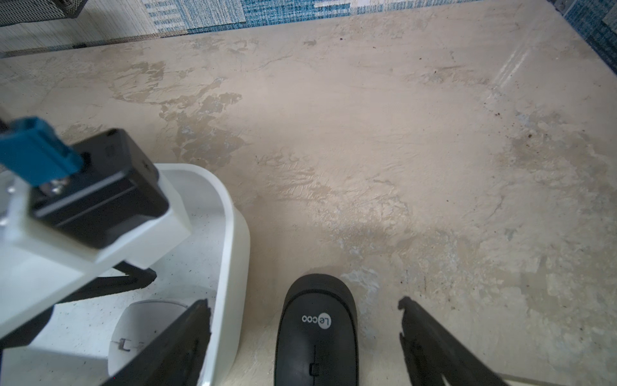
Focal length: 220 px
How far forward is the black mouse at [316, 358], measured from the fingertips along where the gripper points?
Along the tool axis, the black mouse at [316, 358] sits beyond the tool tip by 2.0 centimeters.
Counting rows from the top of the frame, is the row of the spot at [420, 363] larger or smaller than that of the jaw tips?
The row number is larger for the spot at [420, 363].
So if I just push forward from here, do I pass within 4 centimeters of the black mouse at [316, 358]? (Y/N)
N.
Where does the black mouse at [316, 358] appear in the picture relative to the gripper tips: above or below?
The black mouse at [316, 358] appears below the gripper tips in the picture.
